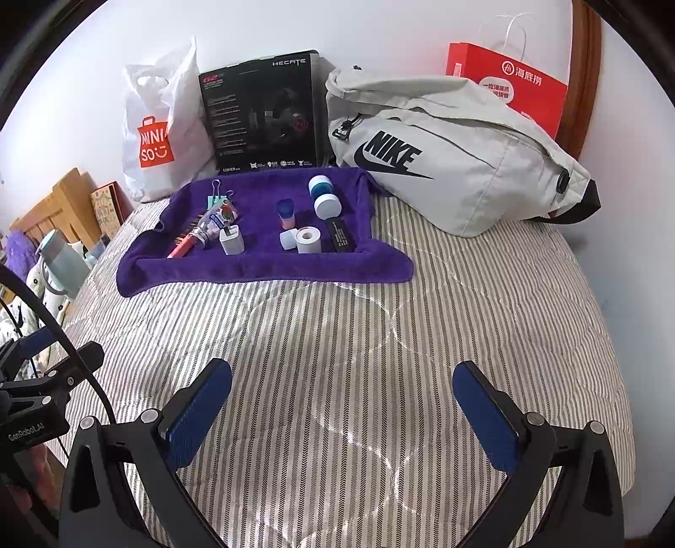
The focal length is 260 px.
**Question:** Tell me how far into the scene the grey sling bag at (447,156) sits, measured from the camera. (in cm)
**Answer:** Around 27.2 cm.

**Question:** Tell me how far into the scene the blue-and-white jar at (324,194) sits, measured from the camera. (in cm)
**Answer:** Around 34.4 cm.

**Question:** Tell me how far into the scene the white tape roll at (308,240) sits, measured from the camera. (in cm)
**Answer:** Around 28.6 cm.

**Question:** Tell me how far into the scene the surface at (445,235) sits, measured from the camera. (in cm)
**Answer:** Around 34.3 cm.

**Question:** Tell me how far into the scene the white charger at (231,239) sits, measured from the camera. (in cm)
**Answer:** Around 29.8 cm.

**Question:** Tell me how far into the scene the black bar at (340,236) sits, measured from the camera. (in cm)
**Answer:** Around 31.6 cm.

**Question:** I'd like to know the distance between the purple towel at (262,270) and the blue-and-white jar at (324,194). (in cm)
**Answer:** Around 14.3 cm.

